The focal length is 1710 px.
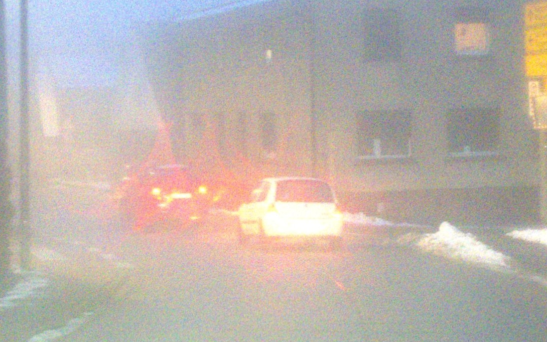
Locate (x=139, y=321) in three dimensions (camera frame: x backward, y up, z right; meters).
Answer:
(-17.25, -1.51, -1.36)

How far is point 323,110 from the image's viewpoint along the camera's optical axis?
50.3 meters

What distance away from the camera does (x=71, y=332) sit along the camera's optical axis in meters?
15.5

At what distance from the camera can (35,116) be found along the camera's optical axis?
78.0ft

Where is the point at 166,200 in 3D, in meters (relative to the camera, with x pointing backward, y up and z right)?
(-44.92, -0.77, -2.81)

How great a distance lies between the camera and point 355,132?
49.9 meters

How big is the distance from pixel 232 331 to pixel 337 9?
34.2 meters

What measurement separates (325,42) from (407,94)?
2935 mm

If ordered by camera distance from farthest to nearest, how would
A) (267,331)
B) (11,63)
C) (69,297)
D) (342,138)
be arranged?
(342,138)
(11,63)
(69,297)
(267,331)

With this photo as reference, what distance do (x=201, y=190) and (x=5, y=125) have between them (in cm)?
2374

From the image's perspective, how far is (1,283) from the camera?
20.3 meters

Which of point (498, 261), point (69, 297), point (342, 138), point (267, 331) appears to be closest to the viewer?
point (267, 331)

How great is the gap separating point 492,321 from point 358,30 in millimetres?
32306

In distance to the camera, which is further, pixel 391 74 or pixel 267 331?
pixel 391 74

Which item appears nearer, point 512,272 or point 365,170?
point 512,272

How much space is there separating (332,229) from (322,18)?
18487 mm

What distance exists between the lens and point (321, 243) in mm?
32267

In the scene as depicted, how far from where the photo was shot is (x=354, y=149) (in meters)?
49.9

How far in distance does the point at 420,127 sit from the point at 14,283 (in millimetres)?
30747

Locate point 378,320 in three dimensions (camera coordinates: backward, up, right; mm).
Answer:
(-17460, -1521, 1075)

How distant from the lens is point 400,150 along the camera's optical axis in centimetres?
5070

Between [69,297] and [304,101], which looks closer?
[69,297]

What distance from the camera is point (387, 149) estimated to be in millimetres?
50278
